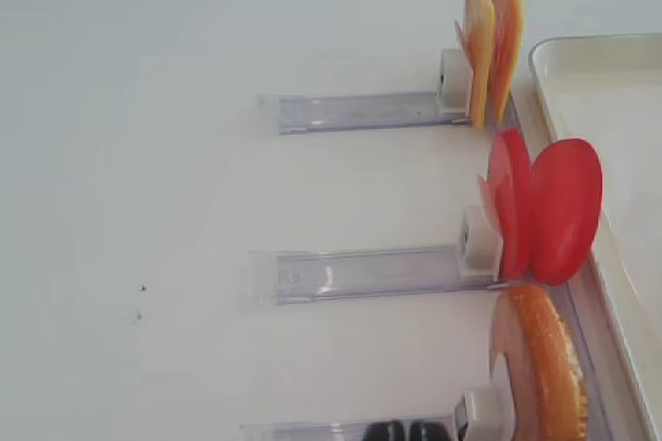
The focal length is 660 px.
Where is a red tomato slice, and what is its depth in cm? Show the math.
Location: (567, 170)
Endpoints: (565, 280), (567, 140)
Apparent size = sqrt((567 - 565)**2 + (280 - 140)**2) = 140 px
Actual size ~ 7.3 cm
Distance = focal length * actual size / apparent size = 660 * 7.3 / 140 = 34.4 cm
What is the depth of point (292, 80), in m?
0.502
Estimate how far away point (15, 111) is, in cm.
47.8
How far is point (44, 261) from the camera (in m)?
0.399
